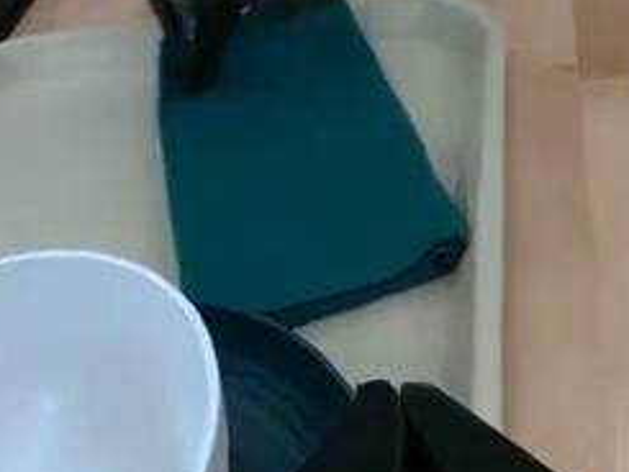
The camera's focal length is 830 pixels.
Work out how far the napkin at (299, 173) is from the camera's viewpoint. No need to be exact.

Looking through the camera, the napkin at (299, 173) is about 0.40 metres away.

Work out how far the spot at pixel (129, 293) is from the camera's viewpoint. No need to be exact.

Looking through the camera, the spot at pixel (129, 293) is about 0.26 metres away.

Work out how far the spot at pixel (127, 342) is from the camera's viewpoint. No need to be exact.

Looking through the camera, the spot at pixel (127, 342) is about 0.27 metres away.

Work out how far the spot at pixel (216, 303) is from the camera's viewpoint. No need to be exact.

Looking through the camera, the spot at pixel (216, 303) is about 0.35 metres away.

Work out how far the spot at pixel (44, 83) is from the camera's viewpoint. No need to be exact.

Looking through the camera, the spot at pixel (44, 83) is about 0.53 metres away.

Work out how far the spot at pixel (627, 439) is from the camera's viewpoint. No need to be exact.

Looking through the camera, the spot at pixel (627, 439) is about 0.27 metres away.

